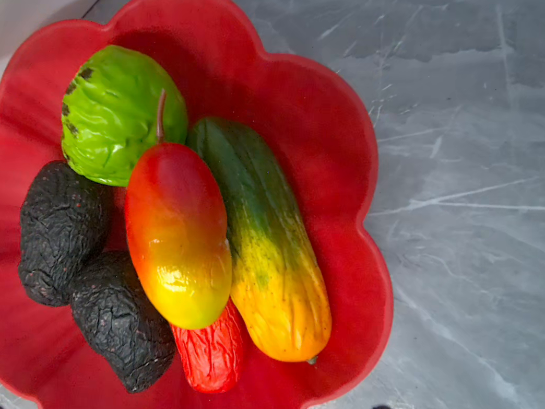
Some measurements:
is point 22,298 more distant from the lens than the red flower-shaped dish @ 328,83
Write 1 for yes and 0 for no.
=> 1
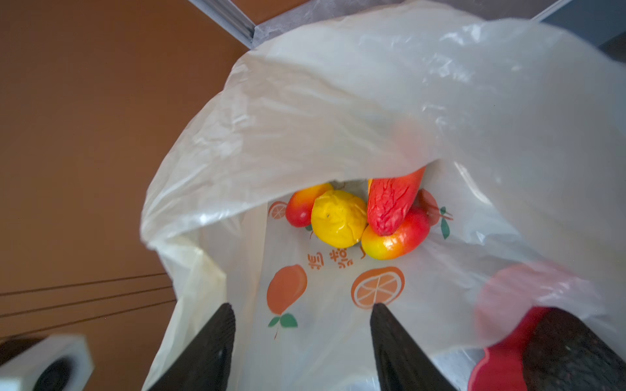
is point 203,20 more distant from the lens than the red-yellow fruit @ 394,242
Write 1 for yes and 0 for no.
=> 1
